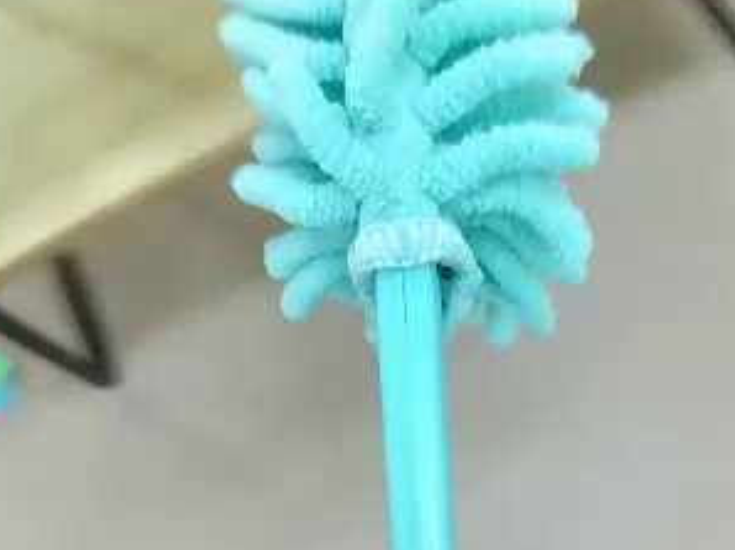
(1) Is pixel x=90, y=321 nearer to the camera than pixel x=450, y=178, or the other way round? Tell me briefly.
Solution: Pixel x=450, y=178 is nearer the lens.
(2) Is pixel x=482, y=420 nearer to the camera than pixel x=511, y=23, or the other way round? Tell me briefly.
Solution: Pixel x=511, y=23 is nearer the lens.
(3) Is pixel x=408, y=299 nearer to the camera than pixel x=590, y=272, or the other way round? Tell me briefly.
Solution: Pixel x=408, y=299 is nearer the lens.
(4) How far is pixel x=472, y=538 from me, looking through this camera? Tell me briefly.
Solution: The camera is 414 mm from pixel x=472, y=538.
